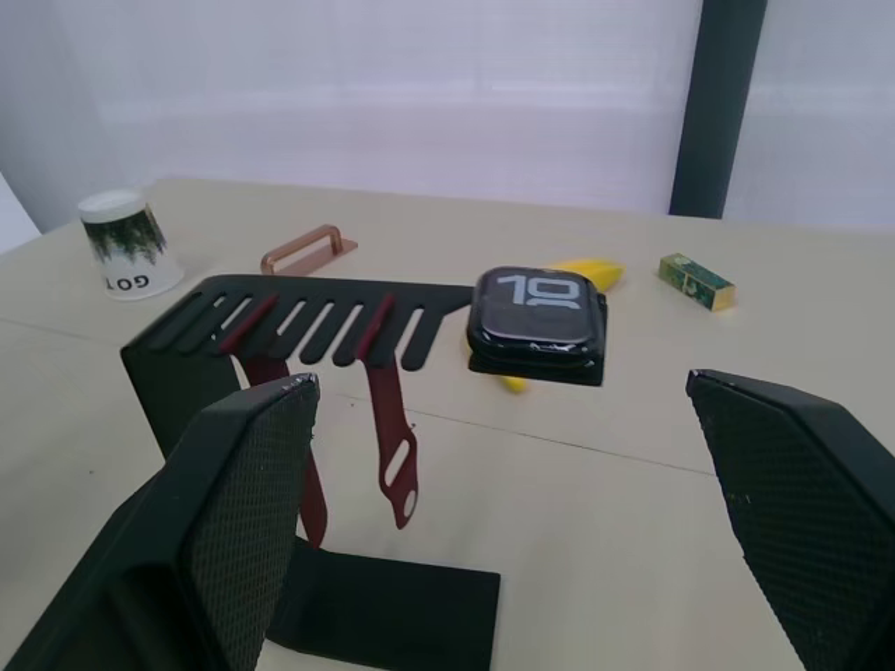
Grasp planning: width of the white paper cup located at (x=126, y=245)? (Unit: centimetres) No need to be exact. about 7 centimetres
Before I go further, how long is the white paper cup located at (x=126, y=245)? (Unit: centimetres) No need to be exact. about 11 centimetres
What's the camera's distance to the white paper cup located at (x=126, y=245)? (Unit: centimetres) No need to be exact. about 52 centimetres
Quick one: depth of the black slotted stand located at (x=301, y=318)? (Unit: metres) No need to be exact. about 0.18 metres
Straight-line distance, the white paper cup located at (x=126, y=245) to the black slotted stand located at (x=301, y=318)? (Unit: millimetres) about 437 millimetres
